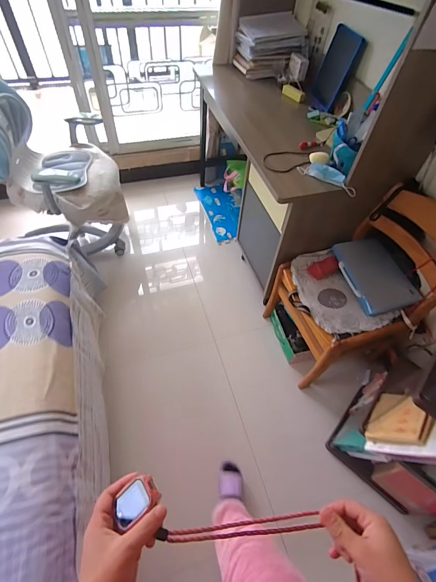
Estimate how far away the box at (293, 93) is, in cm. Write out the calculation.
Endpoints: (282, 87), (303, 99)
Actual size: about 12.5 cm
Size in the image = sqrt((303 - 282)^2 + (99 - 87)^2) = 24 px
Focal length: about 310 px
Depth = focal length * actual size / size in the image = 310 * 12.5 / 24 = 161.5 cm
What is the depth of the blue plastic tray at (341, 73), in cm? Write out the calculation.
Endpoints: (354, 31), (320, 109)
Actual size: about 39.6 cm
Size in the image = sqrt((354 - 320)^2 + (109 - 31)^2) = 85 px
Depth = focal length * actual size / size in the image = 310 * 39.6 / 85 = 144.4 cm
